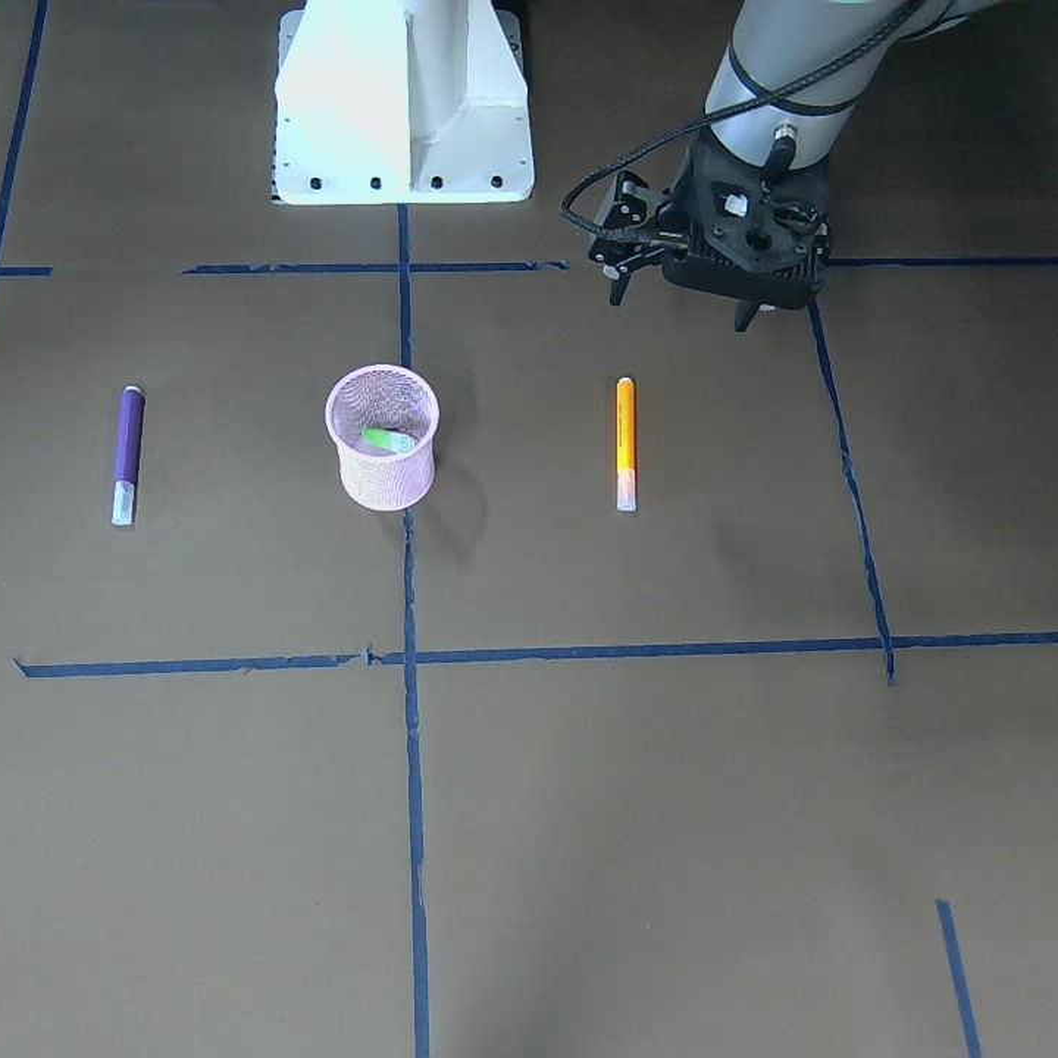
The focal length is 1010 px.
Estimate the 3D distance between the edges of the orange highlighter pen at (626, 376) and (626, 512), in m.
0.133
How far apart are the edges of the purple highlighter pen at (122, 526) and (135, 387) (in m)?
0.133
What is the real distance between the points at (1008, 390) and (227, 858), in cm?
81.9
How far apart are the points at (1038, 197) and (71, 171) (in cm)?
100.1
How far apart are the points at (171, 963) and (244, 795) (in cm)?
12.6
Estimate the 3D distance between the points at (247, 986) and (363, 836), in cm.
13.1
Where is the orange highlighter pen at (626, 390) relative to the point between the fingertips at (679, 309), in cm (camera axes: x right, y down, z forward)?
-0.6, 2.6, 21.9
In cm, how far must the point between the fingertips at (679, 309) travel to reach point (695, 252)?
17.9
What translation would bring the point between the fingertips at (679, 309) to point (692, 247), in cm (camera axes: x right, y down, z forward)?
-2.8, 0.7, -17.7
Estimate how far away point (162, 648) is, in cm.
82.6
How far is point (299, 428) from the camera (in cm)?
91.8
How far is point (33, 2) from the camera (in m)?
1.120
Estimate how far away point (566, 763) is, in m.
0.805
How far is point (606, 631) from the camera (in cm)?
84.8
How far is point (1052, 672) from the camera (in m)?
0.850
